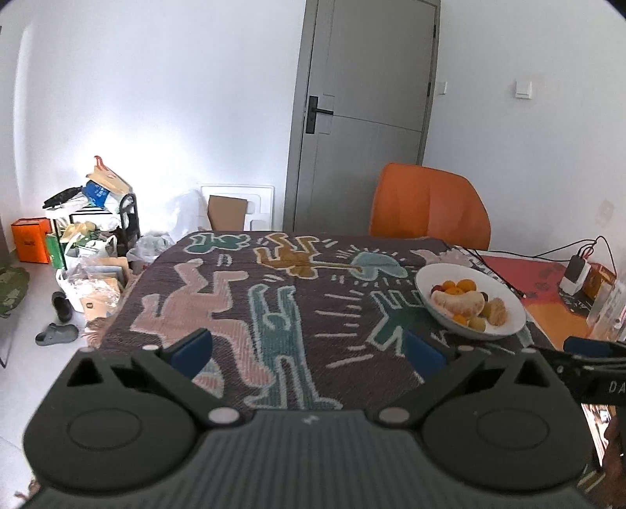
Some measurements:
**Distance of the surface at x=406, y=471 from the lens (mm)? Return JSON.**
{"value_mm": 41}

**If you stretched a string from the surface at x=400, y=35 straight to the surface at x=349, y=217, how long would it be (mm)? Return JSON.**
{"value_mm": 1323}

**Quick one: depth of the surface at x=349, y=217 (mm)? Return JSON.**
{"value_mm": 1933}

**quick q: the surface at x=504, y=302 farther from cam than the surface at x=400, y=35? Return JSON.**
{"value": false}

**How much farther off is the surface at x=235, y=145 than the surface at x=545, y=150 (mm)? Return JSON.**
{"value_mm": 836}

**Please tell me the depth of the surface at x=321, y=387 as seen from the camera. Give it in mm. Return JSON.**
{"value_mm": 291}

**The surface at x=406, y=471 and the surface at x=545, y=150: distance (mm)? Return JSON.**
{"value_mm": 1280}

